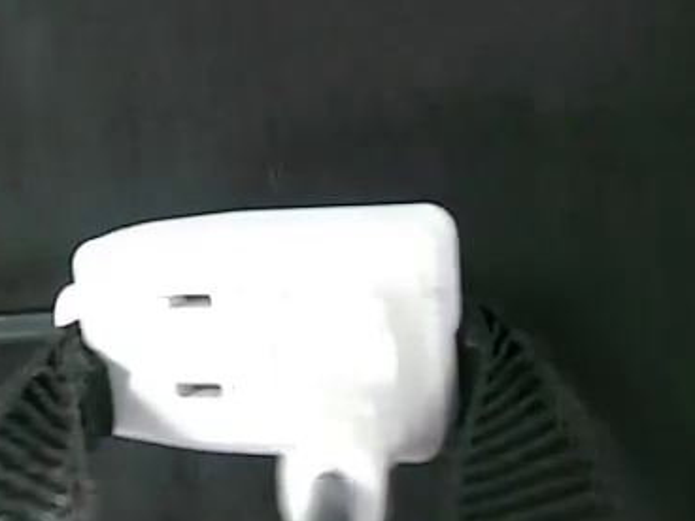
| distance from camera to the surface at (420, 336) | 11.4 centimeters |
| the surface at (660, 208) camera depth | 15.3 centimeters |
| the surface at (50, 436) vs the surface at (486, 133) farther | The surface at (486, 133) |
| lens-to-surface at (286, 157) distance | 15.6 centimeters |
